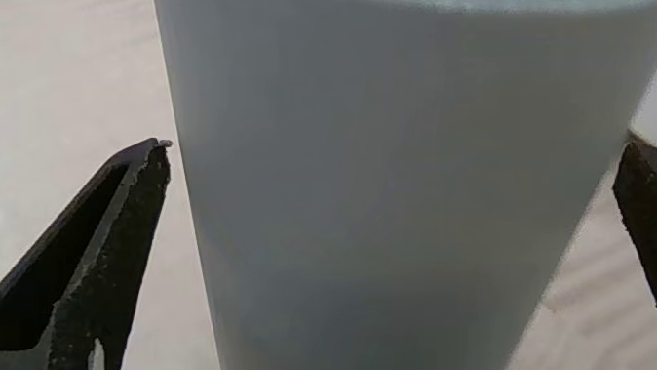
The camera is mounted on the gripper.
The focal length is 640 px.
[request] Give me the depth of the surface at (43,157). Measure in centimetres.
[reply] Looks like 25.3 centimetres.
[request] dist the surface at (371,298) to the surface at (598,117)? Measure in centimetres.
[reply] Looks like 4.3 centimetres.
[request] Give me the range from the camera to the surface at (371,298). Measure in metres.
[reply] Roughly 0.100 metres from the viewpoint.
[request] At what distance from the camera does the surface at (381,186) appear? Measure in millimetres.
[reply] Close to 86 millimetres.
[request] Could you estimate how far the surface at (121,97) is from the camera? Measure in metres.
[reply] About 0.293 metres from the camera.
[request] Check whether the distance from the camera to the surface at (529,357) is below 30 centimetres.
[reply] yes
